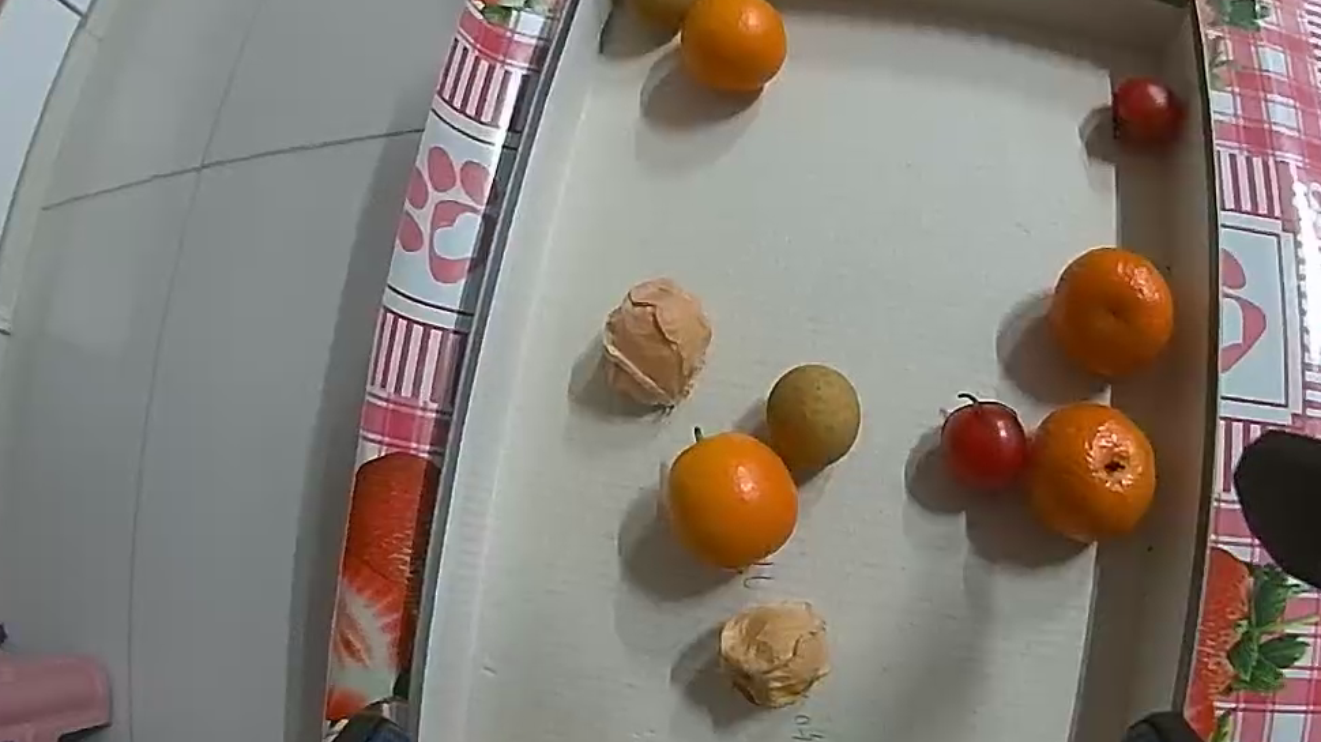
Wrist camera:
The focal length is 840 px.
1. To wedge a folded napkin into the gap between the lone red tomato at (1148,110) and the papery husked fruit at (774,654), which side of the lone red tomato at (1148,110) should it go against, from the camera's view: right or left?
Left.
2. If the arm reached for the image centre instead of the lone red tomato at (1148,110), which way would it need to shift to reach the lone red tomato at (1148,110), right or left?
Right.
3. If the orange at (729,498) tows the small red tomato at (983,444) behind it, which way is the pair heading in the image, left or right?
Left.
